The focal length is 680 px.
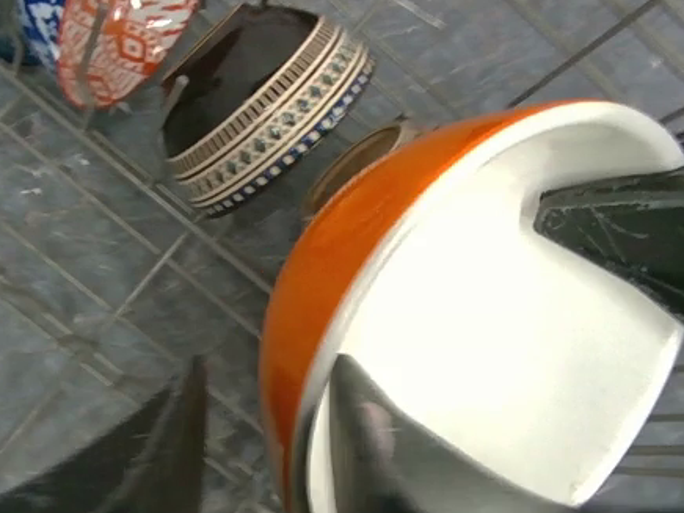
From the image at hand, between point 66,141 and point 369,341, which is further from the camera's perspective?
point 66,141

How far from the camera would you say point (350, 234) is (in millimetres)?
128

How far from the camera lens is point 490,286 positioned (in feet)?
0.61

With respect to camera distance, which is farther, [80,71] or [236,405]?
[236,405]

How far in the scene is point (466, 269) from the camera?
0.18 metres

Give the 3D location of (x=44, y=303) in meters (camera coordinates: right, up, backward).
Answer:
(-0.159, -0.025, -0.346)

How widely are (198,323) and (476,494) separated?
31.7 centimetres

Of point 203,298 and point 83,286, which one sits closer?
point 83,286

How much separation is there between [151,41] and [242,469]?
241 millimetres

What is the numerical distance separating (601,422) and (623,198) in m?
0.07

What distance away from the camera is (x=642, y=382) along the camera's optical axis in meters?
0.19

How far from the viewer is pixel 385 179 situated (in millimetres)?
134

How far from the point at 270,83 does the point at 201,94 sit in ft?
0.10

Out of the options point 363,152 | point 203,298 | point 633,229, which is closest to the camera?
point 633,229

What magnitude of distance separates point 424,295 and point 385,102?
1.017 feet

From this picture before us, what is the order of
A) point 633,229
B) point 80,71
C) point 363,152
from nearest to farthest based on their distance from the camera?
1. point 633,229
2. point 80,71
3. point 363,152

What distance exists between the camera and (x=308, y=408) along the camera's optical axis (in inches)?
4.79

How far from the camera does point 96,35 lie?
0.29m

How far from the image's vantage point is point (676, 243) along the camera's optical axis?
159 mm

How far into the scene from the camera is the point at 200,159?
0.963 ft

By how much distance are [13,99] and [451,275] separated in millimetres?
296

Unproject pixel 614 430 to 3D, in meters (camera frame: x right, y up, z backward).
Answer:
(0.073, -0.047, -0.189)

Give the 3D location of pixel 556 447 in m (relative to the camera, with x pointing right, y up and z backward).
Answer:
(0.058, -0.052, -0.188)
